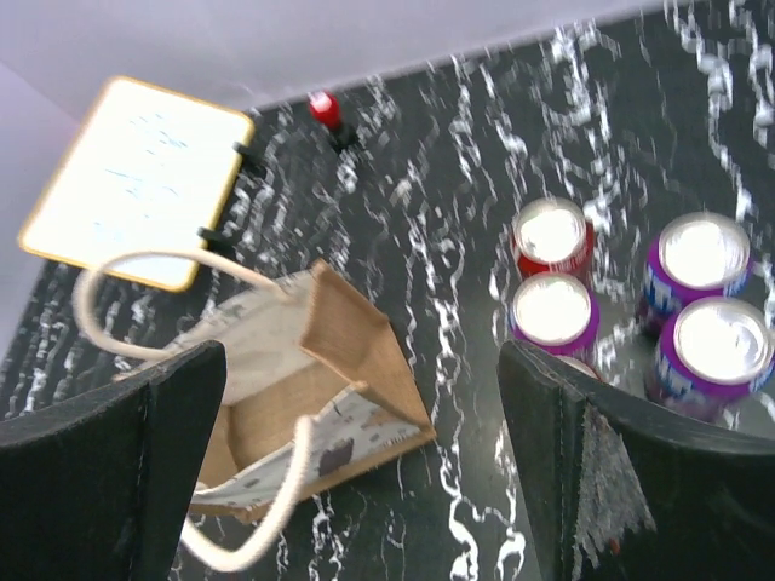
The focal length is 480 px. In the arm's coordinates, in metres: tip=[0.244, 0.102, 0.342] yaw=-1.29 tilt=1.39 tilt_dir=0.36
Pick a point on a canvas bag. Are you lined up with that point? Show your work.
Canvas bag: pixel (291, 400)
Where the gripper would land if lowered vertically: (511, 477)
Error right in the picture ≈ -0.225 m
Error up in the picture ≈ 0.091 m
Picture right, in the arm's axes = (cos(yaw), sin(yaw)) = (cos(-1.29), sin(-1.29)) = (0.277, -0.961)
Picture up, in the arm's axes = (-sin(yaw), cos(yaw)) = (0.961, 0.277)
Move = error right × picture right + error up × picture up = -0.225 × (0.277, -0.961) + 0.091 × (0.961, 0.277) = (0.025, 0.241) m
New position = tip + move = (0.244, 0.102) + (0.025, 0.241) = (0.269, 0.343) m
Length of the move = √(0.025² + 0.241²) = 0.242 m
Lined up (within 0.02 m)? 0.242 ≥ 0.02, so no
